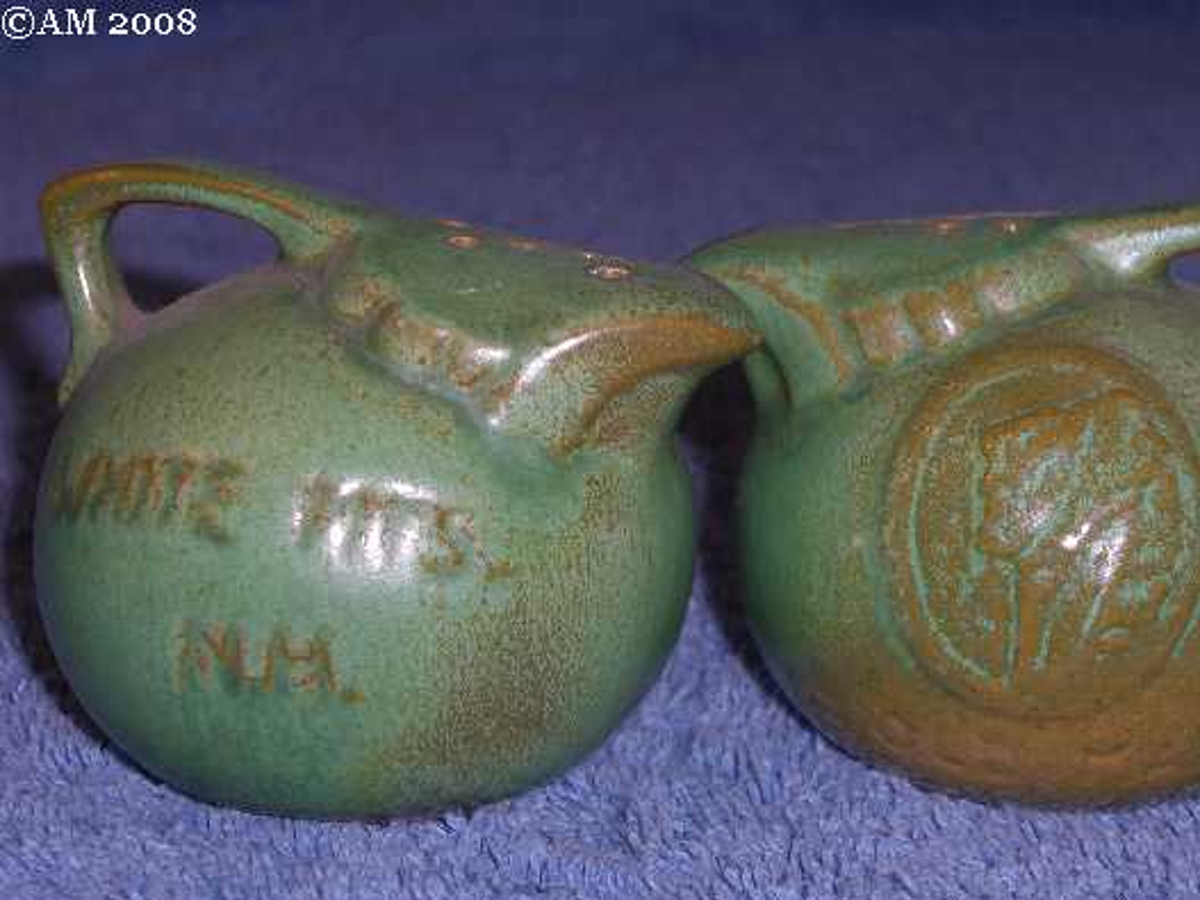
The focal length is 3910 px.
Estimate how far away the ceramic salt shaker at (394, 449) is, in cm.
35.2
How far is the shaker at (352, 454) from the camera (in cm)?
35.2
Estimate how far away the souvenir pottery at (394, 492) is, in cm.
35.2
